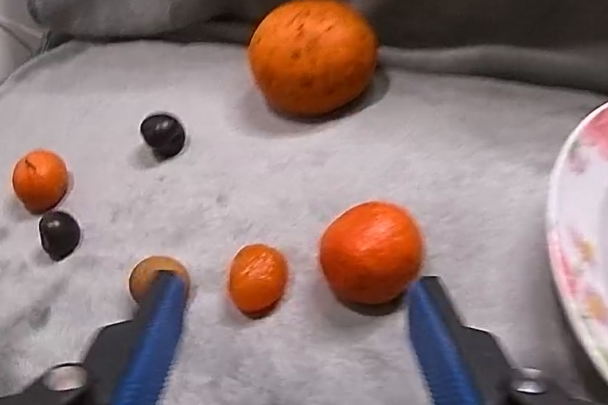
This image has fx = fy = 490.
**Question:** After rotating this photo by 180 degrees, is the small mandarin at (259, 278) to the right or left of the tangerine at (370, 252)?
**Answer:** right

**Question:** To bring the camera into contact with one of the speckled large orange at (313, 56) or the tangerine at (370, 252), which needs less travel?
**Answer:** the tangerine

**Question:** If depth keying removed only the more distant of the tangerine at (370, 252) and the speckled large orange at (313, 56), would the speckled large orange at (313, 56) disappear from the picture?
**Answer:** yes

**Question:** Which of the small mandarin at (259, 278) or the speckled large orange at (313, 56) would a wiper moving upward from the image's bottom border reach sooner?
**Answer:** the small mandarin

